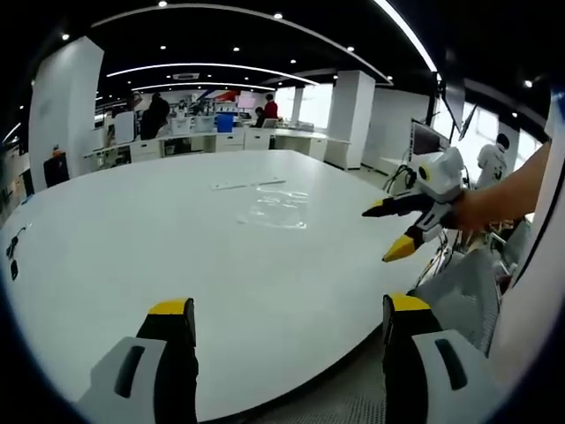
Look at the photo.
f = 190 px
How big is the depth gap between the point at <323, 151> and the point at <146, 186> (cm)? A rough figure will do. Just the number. 283
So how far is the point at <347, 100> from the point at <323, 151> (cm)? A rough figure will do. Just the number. 184
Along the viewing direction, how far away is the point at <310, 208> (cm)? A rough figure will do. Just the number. 55
